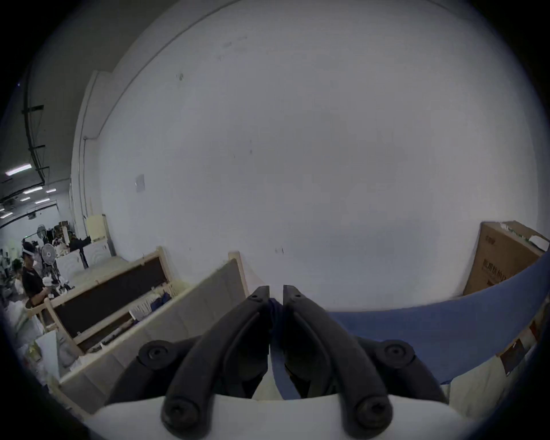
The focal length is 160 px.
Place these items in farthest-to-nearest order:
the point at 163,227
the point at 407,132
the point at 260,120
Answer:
the point at 163,227 > the point at 260,120 > the point at 407,132

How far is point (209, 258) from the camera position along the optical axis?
1.058m

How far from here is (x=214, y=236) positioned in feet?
3.269

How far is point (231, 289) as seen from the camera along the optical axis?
0.845 metres

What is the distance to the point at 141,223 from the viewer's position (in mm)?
1313

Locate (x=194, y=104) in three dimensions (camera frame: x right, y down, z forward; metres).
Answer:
(-0.548, -0.789, 0.831)

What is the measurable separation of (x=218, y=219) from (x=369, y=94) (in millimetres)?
1064

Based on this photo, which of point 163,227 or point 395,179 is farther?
point 163,227

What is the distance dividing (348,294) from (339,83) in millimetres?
1096

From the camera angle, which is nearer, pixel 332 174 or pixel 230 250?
pixel 332 174

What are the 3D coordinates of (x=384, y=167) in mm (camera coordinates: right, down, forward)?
(490, -239, 599)

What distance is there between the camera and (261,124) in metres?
0.740

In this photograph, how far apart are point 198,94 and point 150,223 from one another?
118.6 cm

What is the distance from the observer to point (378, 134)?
0.569 meters

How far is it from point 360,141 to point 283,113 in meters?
0.387

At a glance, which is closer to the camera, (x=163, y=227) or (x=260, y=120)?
(x=260, y=120)

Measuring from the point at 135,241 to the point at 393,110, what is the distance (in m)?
2.510

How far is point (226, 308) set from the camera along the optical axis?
779mm

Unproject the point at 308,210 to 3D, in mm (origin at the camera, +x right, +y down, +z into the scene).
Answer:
(157, -47, 771)

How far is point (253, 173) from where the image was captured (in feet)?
2.673

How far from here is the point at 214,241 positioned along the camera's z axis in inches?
39.50

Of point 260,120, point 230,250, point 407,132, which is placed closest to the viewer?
point 407,132

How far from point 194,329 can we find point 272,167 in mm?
842
